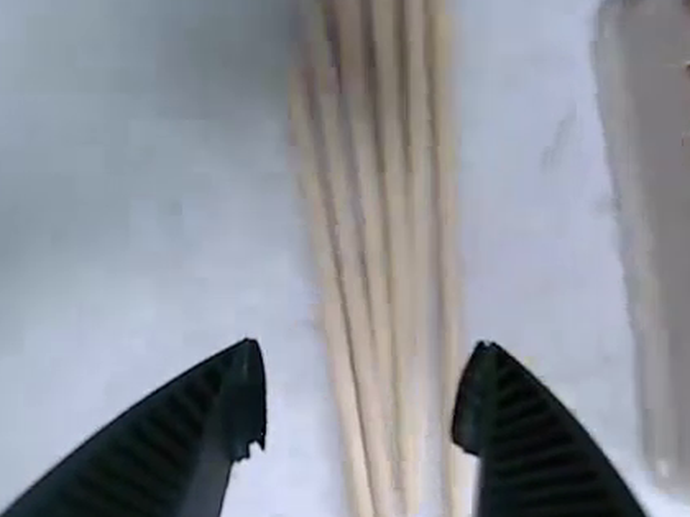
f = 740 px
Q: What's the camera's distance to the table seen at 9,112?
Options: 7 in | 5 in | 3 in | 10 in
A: 7 in
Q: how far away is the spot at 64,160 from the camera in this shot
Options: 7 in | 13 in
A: 7 in
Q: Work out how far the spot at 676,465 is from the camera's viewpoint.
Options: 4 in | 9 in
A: 9 in
